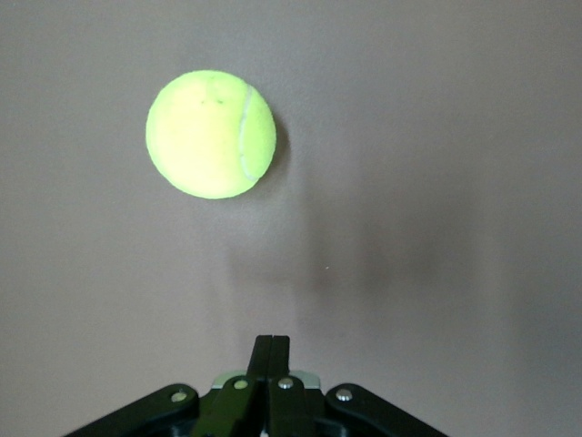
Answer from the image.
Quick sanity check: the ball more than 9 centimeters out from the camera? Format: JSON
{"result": true}
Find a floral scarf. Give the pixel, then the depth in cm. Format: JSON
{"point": null, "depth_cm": null}
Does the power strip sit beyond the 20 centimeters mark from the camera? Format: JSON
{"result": null}
